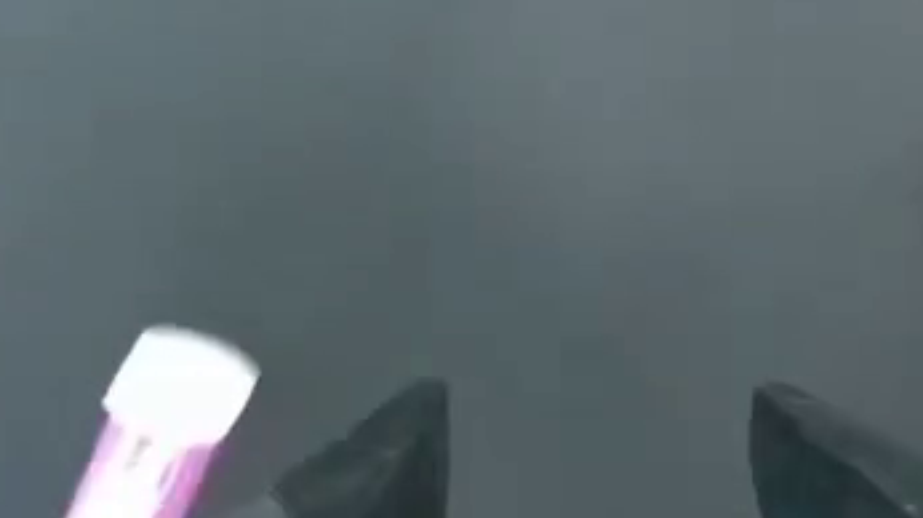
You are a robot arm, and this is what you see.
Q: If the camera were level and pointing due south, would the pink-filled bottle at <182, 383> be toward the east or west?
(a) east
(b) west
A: (a) east
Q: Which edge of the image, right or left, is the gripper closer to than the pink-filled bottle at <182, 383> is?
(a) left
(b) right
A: (b) right
